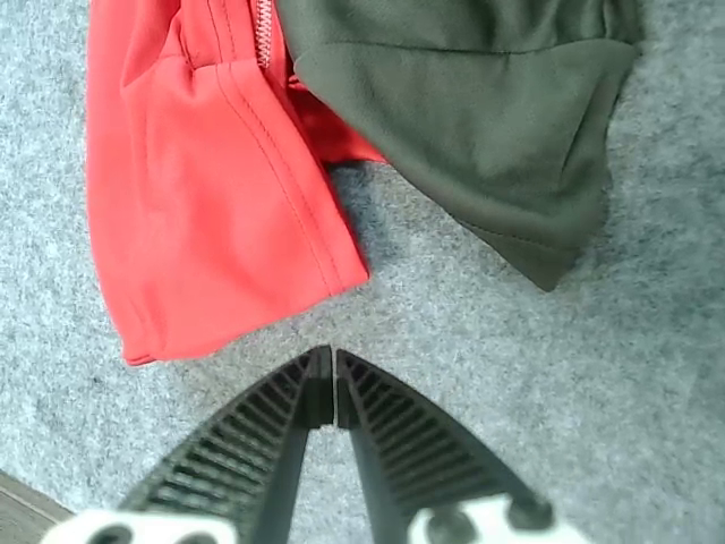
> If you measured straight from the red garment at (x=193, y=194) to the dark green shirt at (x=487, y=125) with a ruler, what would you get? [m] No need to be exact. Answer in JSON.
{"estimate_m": 0.12}
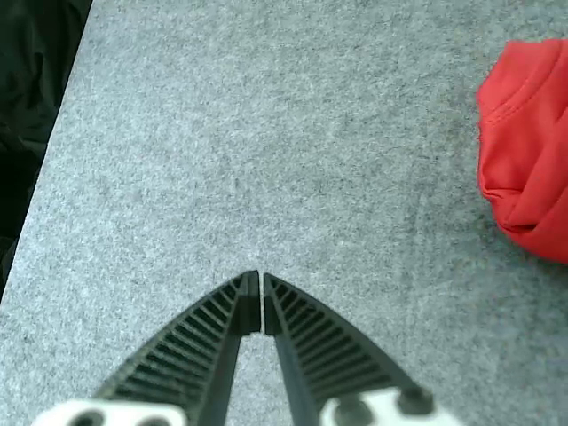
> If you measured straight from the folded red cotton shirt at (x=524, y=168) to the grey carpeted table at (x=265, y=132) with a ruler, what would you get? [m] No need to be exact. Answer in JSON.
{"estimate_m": 0.18}
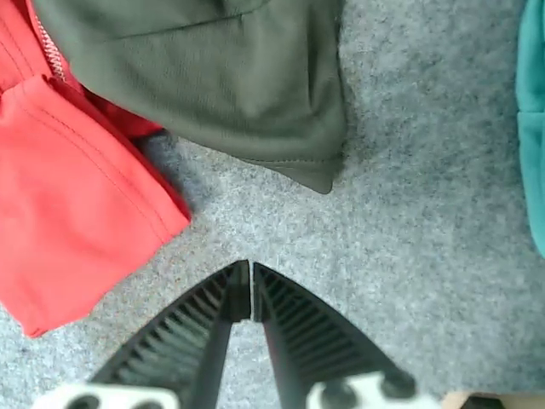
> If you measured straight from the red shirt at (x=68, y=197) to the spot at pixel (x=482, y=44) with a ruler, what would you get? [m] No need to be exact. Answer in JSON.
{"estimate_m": 0.20}
